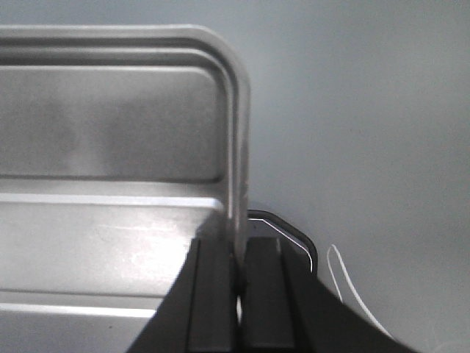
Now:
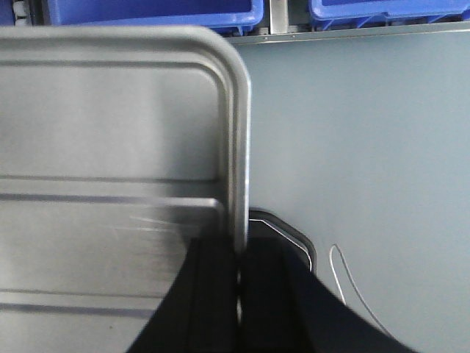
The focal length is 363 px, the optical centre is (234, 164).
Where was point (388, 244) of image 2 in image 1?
[388, 244]
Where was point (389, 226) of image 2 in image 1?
[389, 226]
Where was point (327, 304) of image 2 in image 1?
on the gripper
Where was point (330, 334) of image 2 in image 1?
on the gripper
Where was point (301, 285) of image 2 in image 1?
on the gripper
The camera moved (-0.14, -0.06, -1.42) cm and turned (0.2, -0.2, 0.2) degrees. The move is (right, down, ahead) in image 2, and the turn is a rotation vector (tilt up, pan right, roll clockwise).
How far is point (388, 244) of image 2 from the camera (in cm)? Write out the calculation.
Match in image 1: (388, 244)
Lens distortion: small
With the camera's turn undone = (388, 244) rotated by (-0.2, 0.2, -0.2) degrees = (390, 245)
Parallax in x = 390 - 388 = 2 px, too small to triangulate
Estimated depth ≈ 99.8 cm
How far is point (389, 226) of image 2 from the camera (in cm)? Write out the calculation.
Match in image 1: (389, 226)
Lens distortion: small
With the camera's turn undone = (389, 226) rotated by (-0.2, 0.2, -0.2) degrees = (391, 227)
Parallax in x = 391 - 389 = 2 px, too small to triangulate
Estimated depth ≈ 99.0 cm
